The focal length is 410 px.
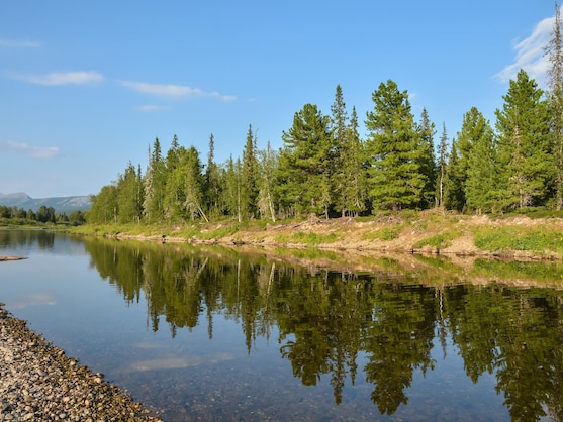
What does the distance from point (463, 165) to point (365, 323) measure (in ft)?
202

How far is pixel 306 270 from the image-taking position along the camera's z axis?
3655 cm

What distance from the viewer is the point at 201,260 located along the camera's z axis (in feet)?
155

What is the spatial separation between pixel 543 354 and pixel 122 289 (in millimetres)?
26588

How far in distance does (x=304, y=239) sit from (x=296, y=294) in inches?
1480

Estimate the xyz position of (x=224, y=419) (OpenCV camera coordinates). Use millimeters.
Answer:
(-1373, 5079, 9931)

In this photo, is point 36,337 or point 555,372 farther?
point 36,337

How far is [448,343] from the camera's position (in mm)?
15468

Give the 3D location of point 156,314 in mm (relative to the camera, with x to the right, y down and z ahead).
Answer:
(-6691, 5540, 21920)

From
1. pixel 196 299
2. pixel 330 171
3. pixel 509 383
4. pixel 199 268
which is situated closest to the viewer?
pixel 509 383

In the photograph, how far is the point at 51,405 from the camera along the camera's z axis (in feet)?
32.8

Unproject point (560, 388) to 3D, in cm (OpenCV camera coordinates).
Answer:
(770, 489, 1101)

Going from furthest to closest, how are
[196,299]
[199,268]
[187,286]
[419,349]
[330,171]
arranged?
1. [330,171]
2. [199,268]
3. [187,286]
4. [196,299]
5. [419,349]

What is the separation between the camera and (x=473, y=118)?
70.1m

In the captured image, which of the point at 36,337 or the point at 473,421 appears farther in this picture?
the point at 36,337

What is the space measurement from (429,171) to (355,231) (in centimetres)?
2216

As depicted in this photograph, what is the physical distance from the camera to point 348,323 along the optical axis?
18.4 meters

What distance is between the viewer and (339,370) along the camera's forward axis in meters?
13.1

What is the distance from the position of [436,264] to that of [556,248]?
11.8 m

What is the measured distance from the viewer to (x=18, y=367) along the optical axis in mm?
12623

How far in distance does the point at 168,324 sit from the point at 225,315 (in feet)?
9.83

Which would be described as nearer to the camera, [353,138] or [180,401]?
[180,401]

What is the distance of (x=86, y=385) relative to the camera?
1157 centimetres
